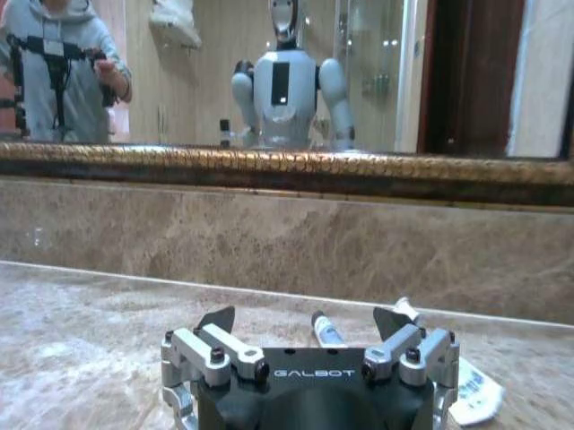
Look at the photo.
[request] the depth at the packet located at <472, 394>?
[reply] 28.3 centimetres.
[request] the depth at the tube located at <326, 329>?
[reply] 35.8 centimetres.
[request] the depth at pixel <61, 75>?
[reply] 134.9 centimetres.
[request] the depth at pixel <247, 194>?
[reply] 47.5 centimetres.
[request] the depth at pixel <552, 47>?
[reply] 61.8 centimetres.
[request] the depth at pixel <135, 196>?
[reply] 50.8 centimetres.
